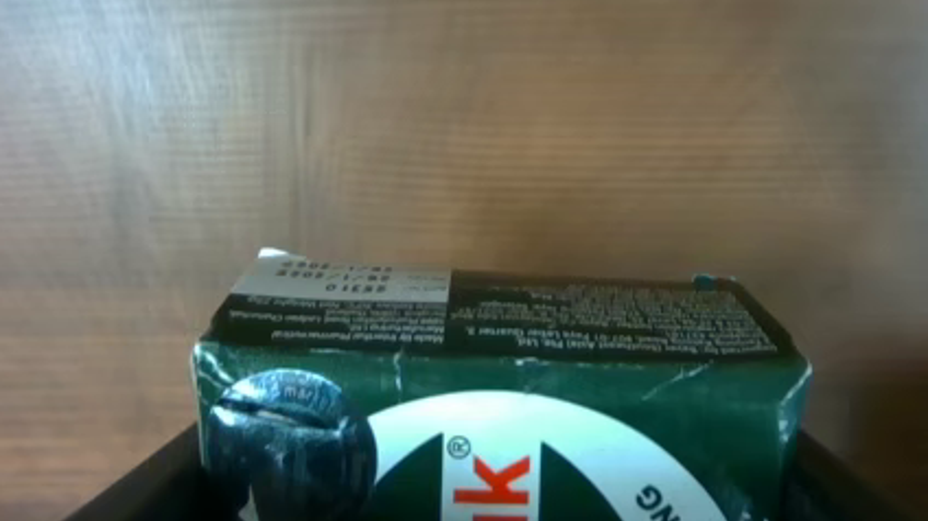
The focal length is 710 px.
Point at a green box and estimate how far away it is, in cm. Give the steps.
Position in the image: (467, 421)
Opposite edges: (200, 412), (799, 412)
Size in pixels = 799 - 200 = 599 px
True size: about 6.1 cm
Depth = focal length * true size / size in pixels = 710 * 6.1 / 599 = 7.2 cm
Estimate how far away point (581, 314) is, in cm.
8.0
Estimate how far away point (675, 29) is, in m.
0.14
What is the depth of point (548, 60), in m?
0.14
